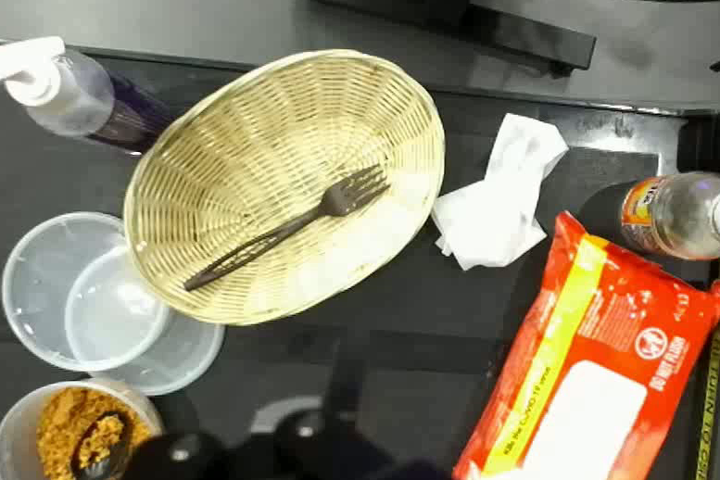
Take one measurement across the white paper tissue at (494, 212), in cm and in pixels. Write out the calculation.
Real size ≈ 12.8 cm
Edge pixels: (456, 259), (560, 134)
Size in the image = √((560 - 456)² + (259 - 134)²) = 163 px
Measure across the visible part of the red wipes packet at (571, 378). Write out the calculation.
Real size ≈ 13.3 cm
Edge pixels: (509, 353), (671, 420)
Size in the image = √((671 - 509)² + (420 - 353)²) = 175 px
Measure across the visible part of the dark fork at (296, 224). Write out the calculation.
Real size ≈ 16.7 cm
Edge pixels: (185, 288), (382, 176)
Size in the image = √((382 - 185)² + (288 - 176)²) = 227 px
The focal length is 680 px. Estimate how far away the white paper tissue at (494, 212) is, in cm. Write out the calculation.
Distance from the camera = focal length × real size / size in the image = 680 × 12.8 / 163 = 53.4 cm
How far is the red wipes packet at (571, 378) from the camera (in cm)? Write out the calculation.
Distance from the camera = focal length × real size / size in the image = 680 × 13.3 / 175 = 51.7 cm
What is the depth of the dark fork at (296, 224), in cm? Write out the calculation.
Distance from the camera = focal length × real size / size in the image = 680 × 16.7 / 227 = 50.0 cm
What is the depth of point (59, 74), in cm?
34.1
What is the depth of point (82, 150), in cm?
51.3
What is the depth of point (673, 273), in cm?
54.9
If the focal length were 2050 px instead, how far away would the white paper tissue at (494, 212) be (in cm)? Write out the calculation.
Distance from the camera = focal length × real size / size in the image = 2050 × 12.8 / 163 = 161.0 cm
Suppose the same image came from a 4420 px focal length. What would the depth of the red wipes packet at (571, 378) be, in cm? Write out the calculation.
Distance from the camera = focal length × real size / size in the image = 4420 × 13.3 / 175 = 335.9 cm
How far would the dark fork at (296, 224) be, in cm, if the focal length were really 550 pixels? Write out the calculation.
Distance from the camera = focal length × real size / size in the image = 550 × 16.7 / 227 = 40.5 cm
